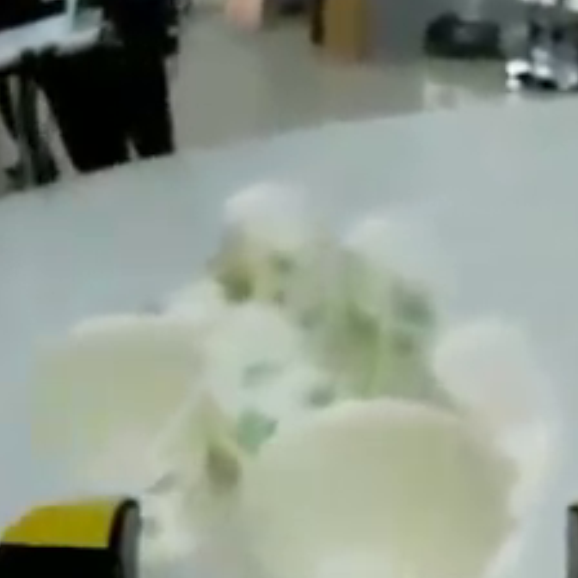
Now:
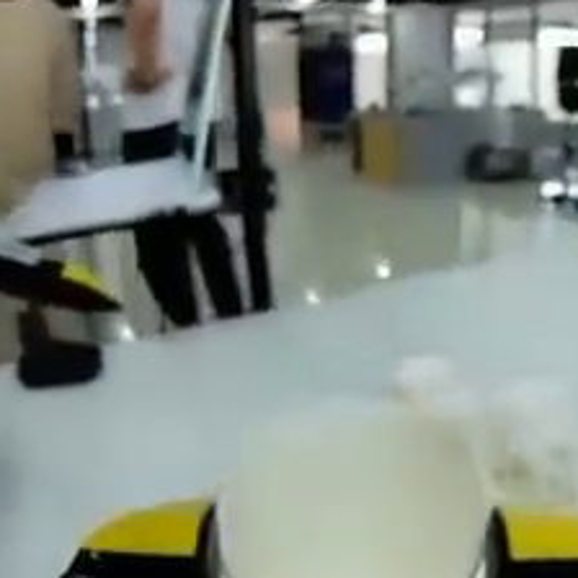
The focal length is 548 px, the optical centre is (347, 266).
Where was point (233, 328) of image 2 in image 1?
[118, 175]
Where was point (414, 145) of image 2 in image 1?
[377, 15]
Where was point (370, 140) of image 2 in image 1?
[331, 9]
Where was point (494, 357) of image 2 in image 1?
[393, 205]
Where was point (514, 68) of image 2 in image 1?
out of view
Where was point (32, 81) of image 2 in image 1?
out of view
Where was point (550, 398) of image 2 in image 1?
[411, 236]
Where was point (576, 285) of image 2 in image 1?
[509, 139]
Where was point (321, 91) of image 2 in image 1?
out of view
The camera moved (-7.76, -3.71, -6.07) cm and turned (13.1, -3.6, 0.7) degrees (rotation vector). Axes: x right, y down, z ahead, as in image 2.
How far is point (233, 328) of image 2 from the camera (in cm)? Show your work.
Match in image 1: (118, 175)
Lens distortion: too large to triangulate
Depth ≈ 61.4 cm
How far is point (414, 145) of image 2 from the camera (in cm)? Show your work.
Match in image 1: (377, 15)
Lens distortion: too large to triangulate
Depth ≈ 505.1 cm
